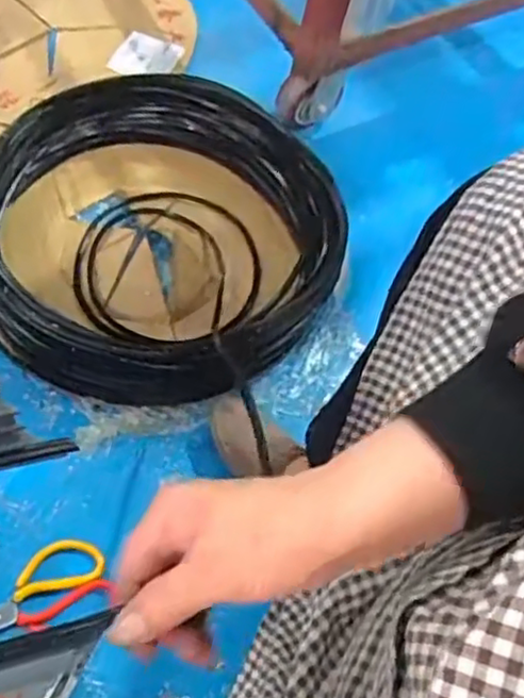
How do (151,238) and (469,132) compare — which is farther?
(469,132)

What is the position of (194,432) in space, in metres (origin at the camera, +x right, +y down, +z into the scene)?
(-0.088, 0.103, 0.837)

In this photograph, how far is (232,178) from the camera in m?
1.050

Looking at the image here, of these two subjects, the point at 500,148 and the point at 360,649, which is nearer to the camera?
the point at 360,649

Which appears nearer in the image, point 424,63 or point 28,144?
point 28,144

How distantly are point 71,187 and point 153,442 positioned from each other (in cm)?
42.2

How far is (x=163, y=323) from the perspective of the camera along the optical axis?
2.984 feet

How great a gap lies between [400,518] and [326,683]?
150mm

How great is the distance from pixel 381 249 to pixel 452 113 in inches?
11.82

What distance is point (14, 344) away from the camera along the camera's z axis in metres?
0.811

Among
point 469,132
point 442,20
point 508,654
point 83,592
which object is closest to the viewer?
point 508,654

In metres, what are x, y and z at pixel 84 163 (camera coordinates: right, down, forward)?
(-0.271, -0.276, 1.021)

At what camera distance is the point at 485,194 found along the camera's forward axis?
0.537 m

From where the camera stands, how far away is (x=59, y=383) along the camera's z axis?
2.696 feet

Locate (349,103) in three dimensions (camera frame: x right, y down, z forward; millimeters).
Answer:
(119, -367, 1120)

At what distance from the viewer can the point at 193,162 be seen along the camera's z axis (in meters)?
1.058

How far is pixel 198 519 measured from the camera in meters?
0.298

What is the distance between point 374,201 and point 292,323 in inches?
13.23

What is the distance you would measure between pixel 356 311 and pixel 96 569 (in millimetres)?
486

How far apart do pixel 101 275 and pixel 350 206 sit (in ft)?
1.291

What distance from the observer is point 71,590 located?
71.2 centimetres

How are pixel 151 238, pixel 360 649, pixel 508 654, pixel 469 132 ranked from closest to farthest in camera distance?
pixel 508 654 → pixel 360 649 → pixel 151 238 → pixel 469 132

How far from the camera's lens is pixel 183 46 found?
120.1 cm
